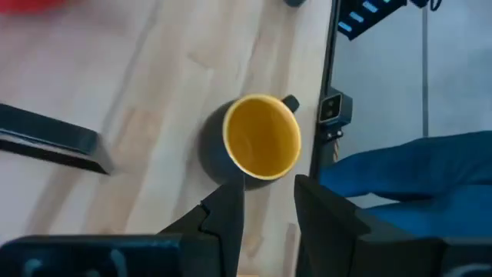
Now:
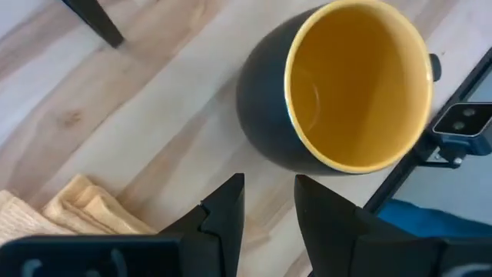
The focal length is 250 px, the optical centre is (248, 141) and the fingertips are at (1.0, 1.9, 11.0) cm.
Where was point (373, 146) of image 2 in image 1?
[284, 158]
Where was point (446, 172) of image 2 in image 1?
[338, 141]
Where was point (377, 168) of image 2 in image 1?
[290, 169]
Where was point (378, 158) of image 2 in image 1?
[288, 163]
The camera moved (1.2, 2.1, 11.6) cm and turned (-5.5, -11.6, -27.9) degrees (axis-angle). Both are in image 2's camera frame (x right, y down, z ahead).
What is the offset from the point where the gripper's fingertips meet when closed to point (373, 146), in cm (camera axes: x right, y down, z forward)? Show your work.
Same point in image 1: (284, 158)
Lens distortion: small
With the camera's turn undone = (284, 158) rotated by (5.5, 11.6, 27.9) degrees = (328, 163)
Shift in x = 328 - 373 = -45 px
Pixels from centre = 328 - 248 = 80 px
Depth = (focal length × move right - pixels from centre × move ahead) / shift = (250 × 1.2 - 80 × 11.6) / (-45) = (300 - 928) / (-45) = -628 / (-45) = 14.0 cm
Right of the camera = (x - centre x) × depth / focal length = (373 - 248) × 14.0 / 250 = 7.0 cm
Down from the camera = (y - centre y) × depth / focal length = (146 - 141) × 14.0 / 250 = 0.3 cm
Offset = (right, down, depth) - fingertips = (7.0, 0.3, 14.0) - (1.0, 1.9, 11.0) = (6.0, -1.6, 3.0) cm
Would closing now pinch that exact spot? no
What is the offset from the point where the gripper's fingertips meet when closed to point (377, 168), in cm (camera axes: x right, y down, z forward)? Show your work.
Same point in image 1: (290, 169)
Lens distortion: small
With the camera's turn undone = (290, 169) rotated by (5.5, 11.6, 27.9) degrees = (329, 176)
Shift in x = 329 - 377 = -48 px
Pixels from centre = 329 - 248 = 81 px
Depth = (focal length × move right - pixels from centre × move ahead) / shift = (250 × 1.2 - 81 × 11.6) / (-48) = (300 - 939.6) / (-48) = -639.6 / (-48) = 13.3 cm
Right of the camera ≈ 7.0 cm
Down from the camera ≈ 1.5 cm
Offset = (right, down, depth) - fingertips = (7.0, 1.5, 13.3) - (1.0, 1.9, 11.0) = (6.0, -0.4, 2.3) cm
Would closing now pinch that exact spot? no
